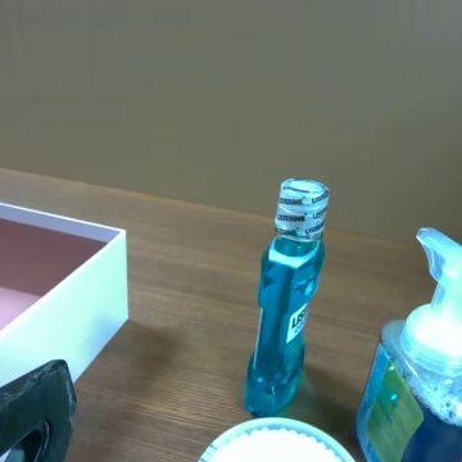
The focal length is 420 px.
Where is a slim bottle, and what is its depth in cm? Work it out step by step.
Pixel: (294, 254)
Opposite edges: (259, 292), (308, 302)
Size in the image = √((308 − 259)² + (302 − 292)²) = 50 px
Actual size ≈ 3.3 cm
Distance = focal length × actual size ÷ size in the image = 420 × 3.3 ÷ 50 = 27.7 cm
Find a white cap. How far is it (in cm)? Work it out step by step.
Pixel: (439, 334)
Opposite edges: (441, 374), (461, 247)
Size in the image = √((461 − 441)² + (374 − 247)²) = 129 px
Actual size ≈ 6.9 cm
Distance = focal length × actual size ÷ size in the image = 420 × 6.9 ÷ 129 = 22.5 cm
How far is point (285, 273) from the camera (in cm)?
25.6
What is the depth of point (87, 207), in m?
0.587
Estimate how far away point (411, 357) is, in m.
0.235
